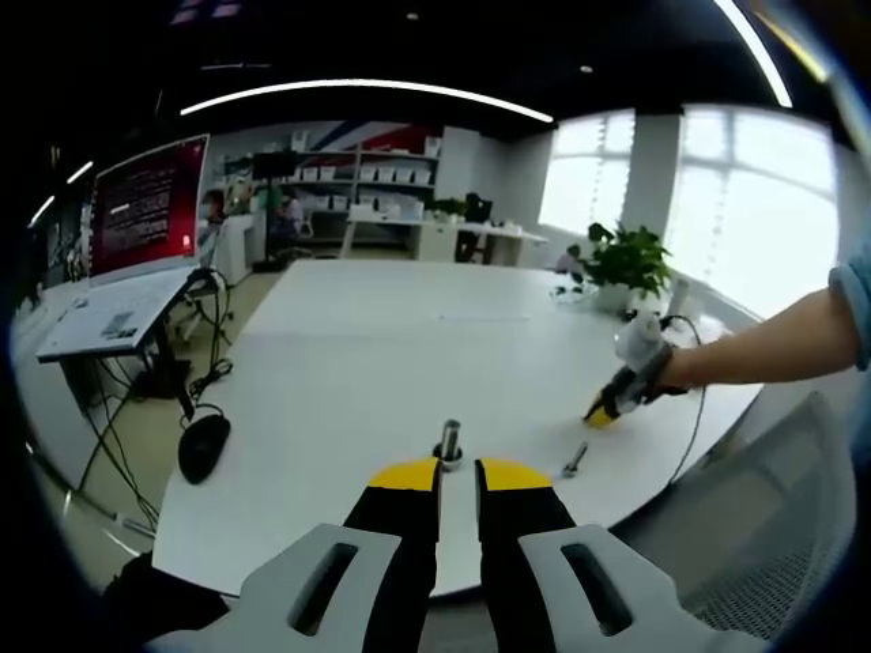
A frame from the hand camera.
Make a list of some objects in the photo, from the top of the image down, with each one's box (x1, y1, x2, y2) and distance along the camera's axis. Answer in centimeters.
- computer monitor: [252, 152, 297, 180]; 279.1 cm
- black office chair: [455, 193, 493, 264]; 381.8 cm
- green potted plant: [425, 199, 467, 222]; 349.2 cm
- white desk: [340, 208, 548, 269]; 317.3 cm
- white desk: [214, 212, 265, 286]; 279.8 cm
- green potted plant: [581, 223, 670, 313]; 89.2 cm
- white desk: [154, 261, 758, 595]; 47.8 cm
- metal bolt: [440, 419, 460, 461]; 31.9 cm

